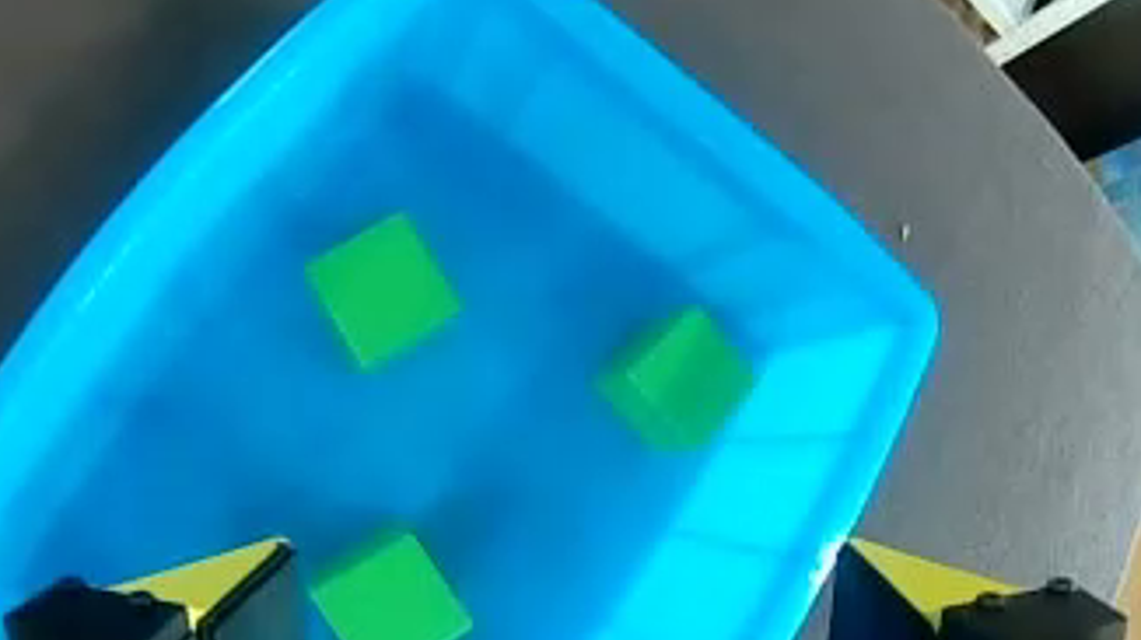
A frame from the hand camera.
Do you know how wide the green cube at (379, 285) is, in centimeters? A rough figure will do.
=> 3 centimeters
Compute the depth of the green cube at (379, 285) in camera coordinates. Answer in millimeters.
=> 173 millimeters
